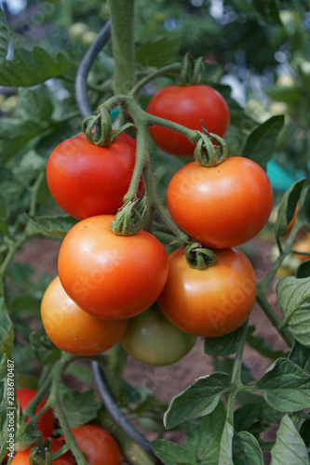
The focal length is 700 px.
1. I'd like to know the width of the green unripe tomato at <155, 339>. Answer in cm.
4.8 centimeters
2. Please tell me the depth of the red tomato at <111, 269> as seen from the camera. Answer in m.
0.423 meters
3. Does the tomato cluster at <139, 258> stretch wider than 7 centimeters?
yep
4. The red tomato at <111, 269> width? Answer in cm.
6.8 centimeters
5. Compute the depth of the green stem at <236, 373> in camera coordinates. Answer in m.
0.479 meters
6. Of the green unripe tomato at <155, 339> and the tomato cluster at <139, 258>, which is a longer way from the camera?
the green unripe tomato
